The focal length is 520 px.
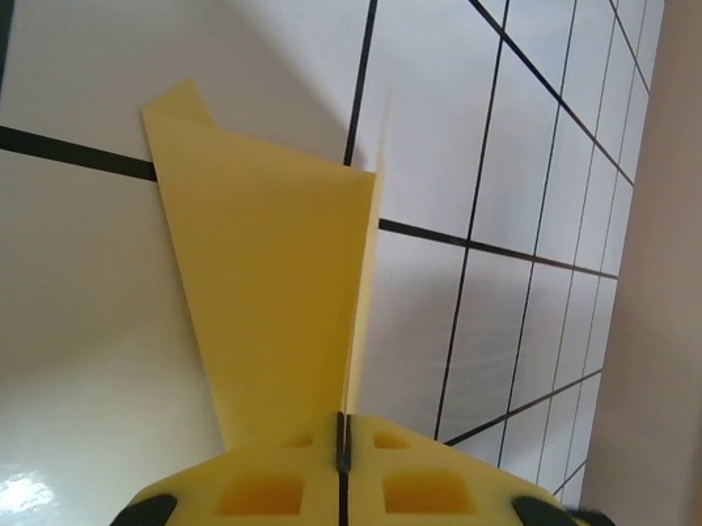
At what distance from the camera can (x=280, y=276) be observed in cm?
14.4

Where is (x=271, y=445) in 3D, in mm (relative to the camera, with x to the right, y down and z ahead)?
(-12, 28, 79)

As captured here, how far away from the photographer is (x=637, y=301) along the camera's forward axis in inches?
23.84

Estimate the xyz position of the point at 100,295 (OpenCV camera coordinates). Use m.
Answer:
(-0.052, 0.007, 0.106)

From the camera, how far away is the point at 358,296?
17.5 cm

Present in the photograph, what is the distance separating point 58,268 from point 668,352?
650 millimetres

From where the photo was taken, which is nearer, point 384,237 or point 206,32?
point 206,32

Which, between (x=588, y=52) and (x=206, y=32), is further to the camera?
(x=588, y=52)

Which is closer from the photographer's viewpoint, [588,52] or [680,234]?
[588,52]

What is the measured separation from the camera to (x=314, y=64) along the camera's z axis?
0.479ft

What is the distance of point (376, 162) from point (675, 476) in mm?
600

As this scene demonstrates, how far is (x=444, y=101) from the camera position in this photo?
20.9 centimetres

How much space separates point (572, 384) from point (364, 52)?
0.400m

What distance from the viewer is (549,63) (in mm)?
299

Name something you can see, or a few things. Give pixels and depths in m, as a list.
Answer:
- paper (266,275): 0.140 m

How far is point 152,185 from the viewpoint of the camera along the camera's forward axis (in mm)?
112

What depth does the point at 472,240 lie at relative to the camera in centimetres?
25.0

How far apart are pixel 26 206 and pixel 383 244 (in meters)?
0.119
